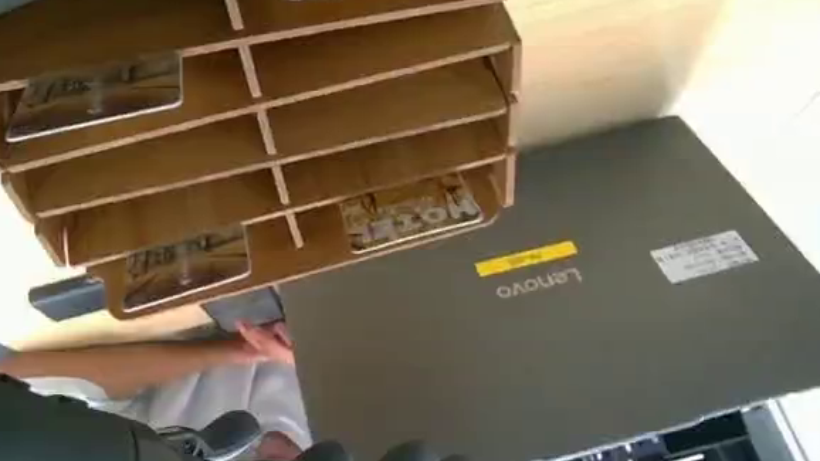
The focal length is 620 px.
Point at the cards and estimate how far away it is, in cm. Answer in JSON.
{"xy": [95, 92], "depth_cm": 19.9}
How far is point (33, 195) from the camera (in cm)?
24.3
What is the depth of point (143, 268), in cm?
26.0
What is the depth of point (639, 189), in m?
0.455
